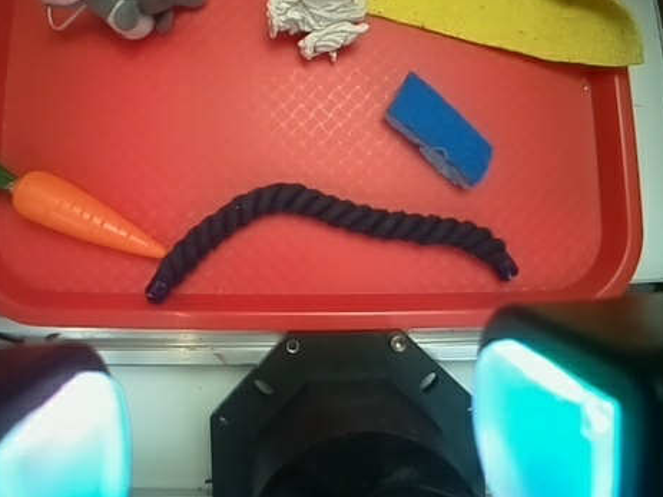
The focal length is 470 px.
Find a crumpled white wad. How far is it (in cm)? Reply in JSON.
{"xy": [317, 9], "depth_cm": 25.3}
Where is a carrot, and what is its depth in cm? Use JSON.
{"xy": [78, 208], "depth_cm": 26.2}
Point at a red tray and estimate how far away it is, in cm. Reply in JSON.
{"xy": [299, 312], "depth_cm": 26.0}
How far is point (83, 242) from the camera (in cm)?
27.9
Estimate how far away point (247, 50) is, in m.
0.285
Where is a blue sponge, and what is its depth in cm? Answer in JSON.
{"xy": [441, 131], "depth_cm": 26.8}
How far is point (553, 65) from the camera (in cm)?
28.7
